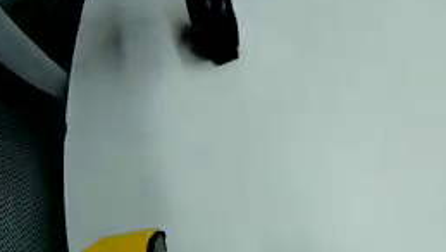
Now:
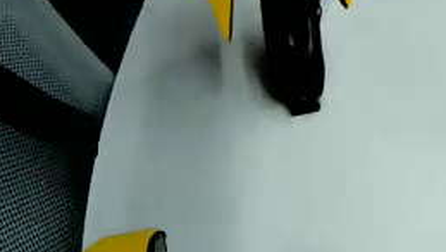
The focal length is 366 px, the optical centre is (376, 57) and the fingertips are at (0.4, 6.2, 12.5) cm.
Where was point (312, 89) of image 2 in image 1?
[230, 42]
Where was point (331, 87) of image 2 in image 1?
[246, 40]
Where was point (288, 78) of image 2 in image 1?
[209, 37]
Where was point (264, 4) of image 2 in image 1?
out of view
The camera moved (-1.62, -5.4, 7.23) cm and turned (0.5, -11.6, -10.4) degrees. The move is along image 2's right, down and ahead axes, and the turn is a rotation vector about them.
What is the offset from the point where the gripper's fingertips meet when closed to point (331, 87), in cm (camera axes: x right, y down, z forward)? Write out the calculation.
Same point in image 1: (246, 40)
Lens distortion: small
With the camera's turn undone = (246, 40) rotated by (-0.5, 11.6, 10.4) degrees = (329, 28)
Disparity in y = 28 - 87 = -59 px
Pixels from centre = 28 - 57 = -29 px
Depth = (focal length * move down - pixels from centre * move ahead) / disparity = (366 * (-5.4) - (-29) * 7.23) / (-59) = (-1976.4 - (-209.67)) / (-59) = -1766.73 / (-59) = 29.9 cm
Right of the camera = (x - centre x) * depth / focal length = (331 - 376) * 29.9 / 366 = -3.7 cm
Down from the camera = (y - centre y) * depth / focal length = (87 - 57) * 29.9 / 366 = 2.5 cm
Offset = (right, down, depth) - fingertips = (-3.7, 2.5, 29.9) - (0.4, 6.2, 12.5) = (-4.1, -3.7, 17.4) cm
Between the fingers? no
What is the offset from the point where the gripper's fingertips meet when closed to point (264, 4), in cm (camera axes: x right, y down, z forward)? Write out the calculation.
Same point in image 1: out of view, so can't triangulate
Depth: about 27.8 cm
Right of the camera: about -8.9 cm
Down from the camera: about -4.2 cm
Offset = (right, down, depth) - fingertips = (-8.9, -4.2, 27.8) - (0.4, 6.2, 12.5) = (-9.3, -10.4, 15.3) cm
Between the fingers? no
